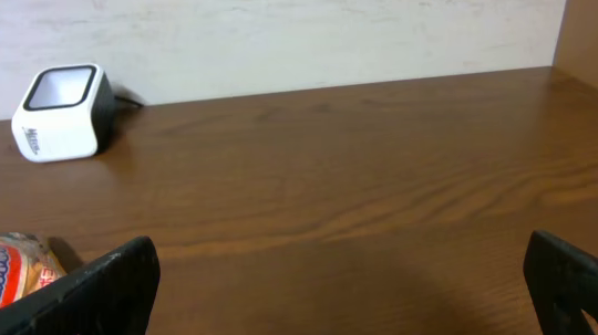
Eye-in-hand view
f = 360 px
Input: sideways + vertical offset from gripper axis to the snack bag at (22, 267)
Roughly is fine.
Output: Left by 22 centimeters, down by 11 centimeters.
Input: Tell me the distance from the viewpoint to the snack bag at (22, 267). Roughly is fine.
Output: 25 centimeters.
